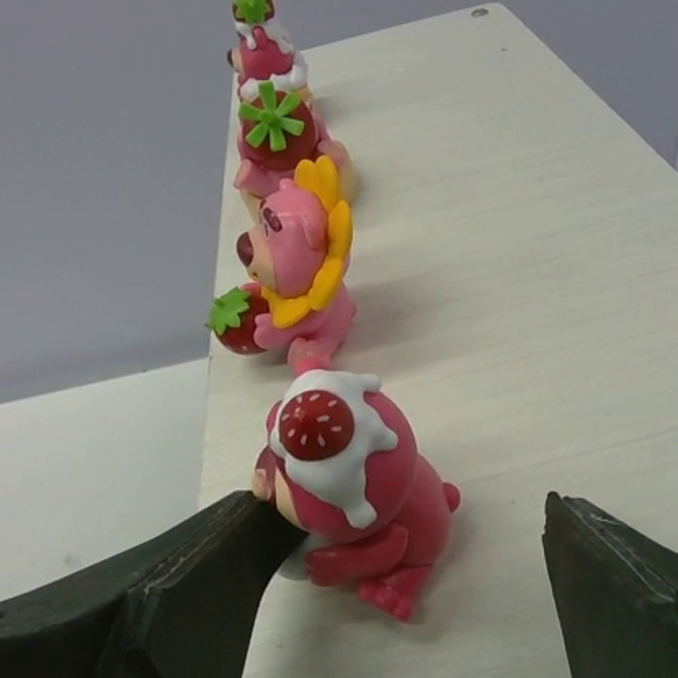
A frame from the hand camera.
Q: A robot reported the pink toy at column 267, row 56 as the more distant object compared with the pink figurine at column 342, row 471. Was that report accurate?
A: yes
Q: Going from the top of the image toward the bottom, which do you get to later: the pink toy or the pink figurine?
A: the pink figurine
Q: Suppose a radar at the camera lens pinged once. Would the echo off the pink toy arrive after the echo off the pink figurine?
A: yes
Q: Shifting the gripper to the camera's right: is that moving closer to the pink toy?
A: no
